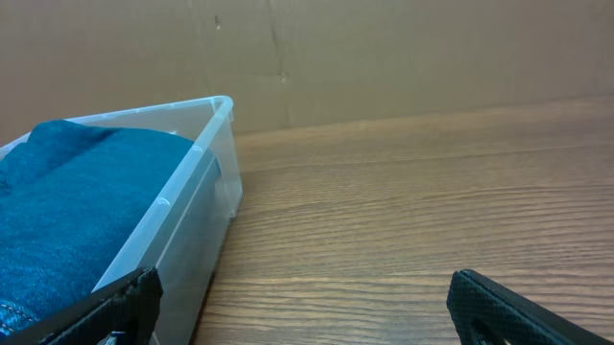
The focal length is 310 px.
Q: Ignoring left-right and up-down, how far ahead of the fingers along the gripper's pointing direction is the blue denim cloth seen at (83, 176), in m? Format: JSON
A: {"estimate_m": 0.185}
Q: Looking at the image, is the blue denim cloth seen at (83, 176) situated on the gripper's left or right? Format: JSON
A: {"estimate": "left"}
